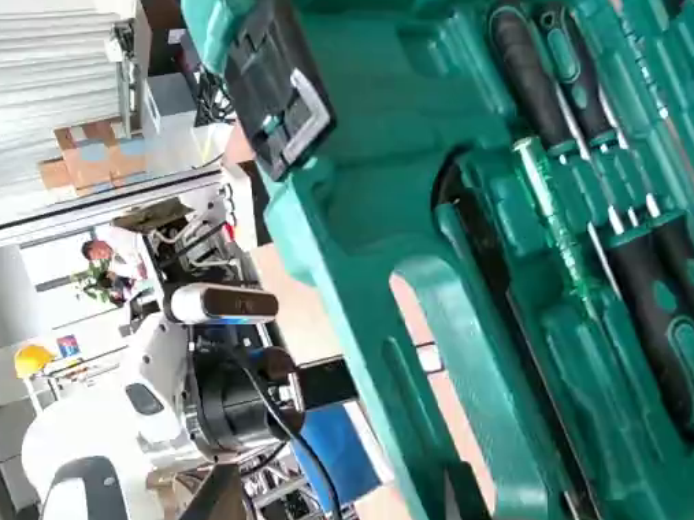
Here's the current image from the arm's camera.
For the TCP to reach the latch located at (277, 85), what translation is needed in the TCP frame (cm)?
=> left 2.0, up 11.5, forward 1.3
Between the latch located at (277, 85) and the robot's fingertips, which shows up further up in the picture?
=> the latch located at (277, 85)
